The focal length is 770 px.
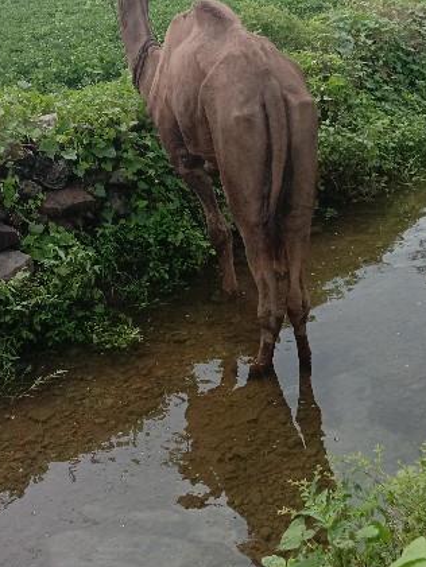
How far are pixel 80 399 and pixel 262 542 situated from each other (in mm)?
1986

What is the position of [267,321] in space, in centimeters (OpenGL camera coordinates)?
(36, -25, -504)

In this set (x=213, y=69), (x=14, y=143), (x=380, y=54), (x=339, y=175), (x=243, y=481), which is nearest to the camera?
(x=243, y=481)

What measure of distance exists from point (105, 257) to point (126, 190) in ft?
2.44

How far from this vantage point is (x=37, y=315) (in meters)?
5.79

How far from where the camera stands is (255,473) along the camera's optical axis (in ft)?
14.0

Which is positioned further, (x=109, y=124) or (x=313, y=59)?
(x=313, y=59)

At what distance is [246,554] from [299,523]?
2.66ft

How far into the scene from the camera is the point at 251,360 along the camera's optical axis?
5.48 m

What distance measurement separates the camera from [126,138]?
6905 millimetres

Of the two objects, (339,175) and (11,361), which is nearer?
(11,361)

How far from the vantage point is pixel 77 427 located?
16.4 ft

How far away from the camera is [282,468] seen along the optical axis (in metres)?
4.26

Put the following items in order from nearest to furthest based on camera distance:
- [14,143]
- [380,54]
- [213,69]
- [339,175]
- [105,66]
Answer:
[213,69] < [14,143] < [339,175] < [380,54] < [105,66]

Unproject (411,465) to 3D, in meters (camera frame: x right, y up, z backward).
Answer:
(1.04, -0.96, -3.98)

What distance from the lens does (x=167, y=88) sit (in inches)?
234

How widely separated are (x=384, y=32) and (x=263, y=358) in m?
7.04

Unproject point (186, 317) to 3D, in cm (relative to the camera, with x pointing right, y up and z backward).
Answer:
(-21, -27, -627)

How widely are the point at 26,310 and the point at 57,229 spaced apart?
0.88 meters

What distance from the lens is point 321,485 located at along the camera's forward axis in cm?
406

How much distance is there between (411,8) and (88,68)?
5.34m

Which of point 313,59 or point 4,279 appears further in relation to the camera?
point 313,59

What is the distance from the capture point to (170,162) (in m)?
6.32
